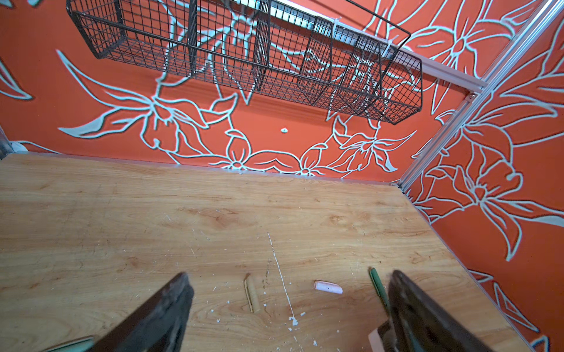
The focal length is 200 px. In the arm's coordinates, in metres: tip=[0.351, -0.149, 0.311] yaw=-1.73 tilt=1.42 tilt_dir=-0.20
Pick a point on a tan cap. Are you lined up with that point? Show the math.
Tan cap: at (253, 294)
Where the gripper would land if lowered straight down: below the picture
Offset right in the picture ~ 0.026 m
Offset up in the picture ~ 0.121 m
Picture right, in the arm's axes = (cos(yaw), sin(yaw)) = (cos(-1.73), sin(-1.73)) = (-0.159, -0.987)
Picture up, in the arm's axes = (-sin(yaw), cos(yaw)) = (0.987, -0.159)
Move = offset right * picture right + offset up * picture up = 0.026 * (-0.159, -0.987) + 0.121 * (0.987, -0.159) = (0.115, -0.045) m
Goal = tip + move = (0.351, -0.149) + (0.115, -0.045) = (0.466, -0.194) m
Length of the move = sqrt(0.115**2 + (-0.045)**2) = 0.123 m
Lined up (within 0.02 m)? 0.123 >= 0.02, so no
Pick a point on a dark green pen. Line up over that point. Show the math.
Dark green pen: at (378, 286)
Where the gripper would land if lowered straight down: below the picture
Offset right in the picture ~ 0.301 m
Offset up in the picture ~ 0.166 m
Picture right, in the arm's axes = (cos(yaw), sin(yaw)) = (cos(-1.73), sin(-1.73)) = (-0.159, -0.987)
Picture up, in the arm's axes = (-sin(yaw), cos(yaw)) = (0.987, -0.159)
Move = offset right * picture right + offset up * picture up = 0.301 * (-0.159, -0.987) + 0.166 * (0.987, -0.159) = (0.116, -0.323) m
Goal = tip + move = (0.351, -0.149) + (0.116, -0.323) = (0.467, -0.472) m
Length of the move = sqrt(0.116**2 + (-0.323)**2) = 0.343 m
Lined up to begin with (within 0.02 m)? 0.343 >= 0.02, so no
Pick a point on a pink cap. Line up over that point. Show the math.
Pink cap: at (327, 287)
Where the gripper would land if lowered straight down: below the picture
Offset right in the picture ~ 0.176 m
Offset up in the picture ~ 0.149 m
Picture right, in the arm's axes = (cos(yaw), sin(yaw)) = (cos(-1.73), sin(-1.73)) = (-0.159, -0.987)
Picture up, in the arm's axes = (-sin(yaw), cos(yaw)) = (0.987, -0.159)
Move = offset right * picture right + offset up * picture up = 0.176 * (-0.159, -0.987) + 0.149 * (0.987, -0.159) = (0.119, -0.197) m
Goal = tip + move = (0.351, -0.149) + (0.119, -0.197) = (0.470, -0.346) m
Length of the move = sqrt(0.119**2 + (-0.197)**2) = 0.230 m
Lined up to begin with (within 0.02 m)? 0.230 >= 0.02, so no
